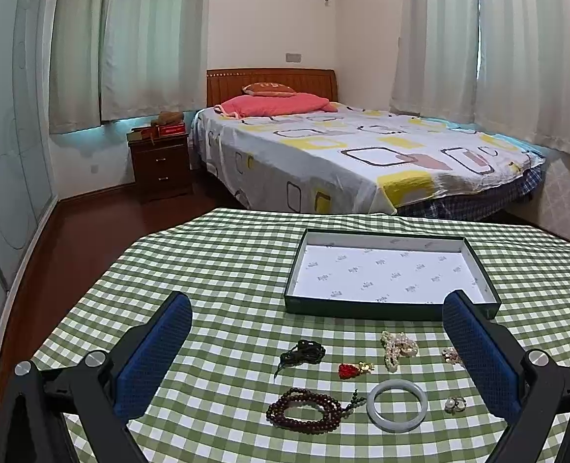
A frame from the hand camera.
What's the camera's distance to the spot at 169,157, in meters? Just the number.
2.092
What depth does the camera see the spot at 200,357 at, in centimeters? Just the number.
36.4
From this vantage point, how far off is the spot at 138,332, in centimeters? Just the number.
8.9
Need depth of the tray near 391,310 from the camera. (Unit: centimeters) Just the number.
39.8
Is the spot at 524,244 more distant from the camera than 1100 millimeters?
no
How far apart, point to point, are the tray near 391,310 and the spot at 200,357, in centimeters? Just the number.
26.8
